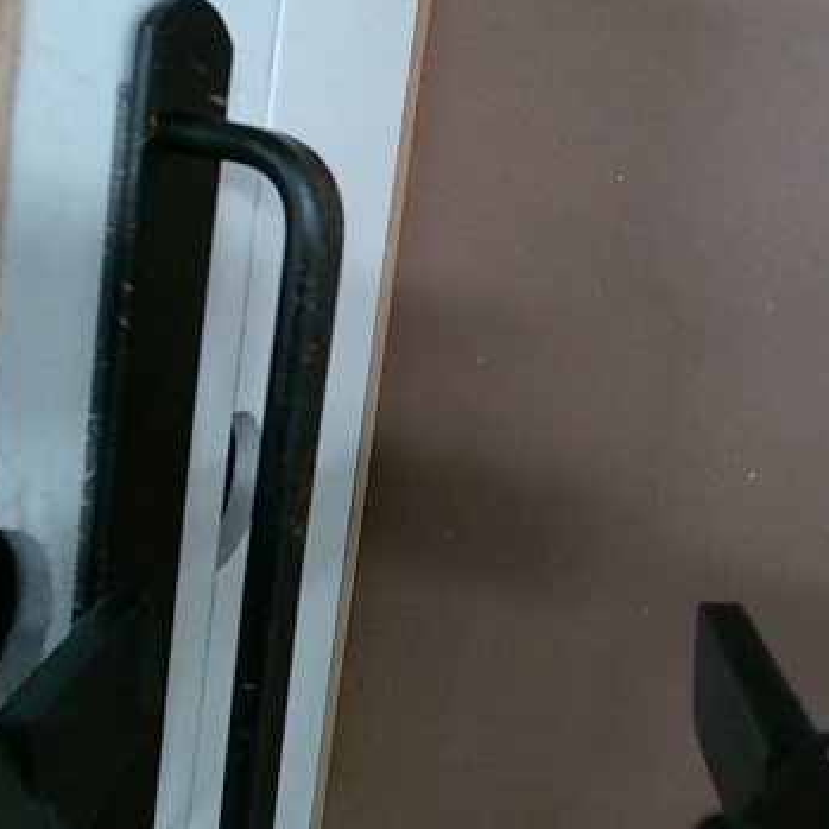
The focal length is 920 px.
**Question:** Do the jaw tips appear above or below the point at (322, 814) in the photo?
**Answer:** Above

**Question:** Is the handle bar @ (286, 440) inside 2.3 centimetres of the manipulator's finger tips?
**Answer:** Nope

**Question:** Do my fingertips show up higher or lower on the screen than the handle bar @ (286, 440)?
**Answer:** Lower

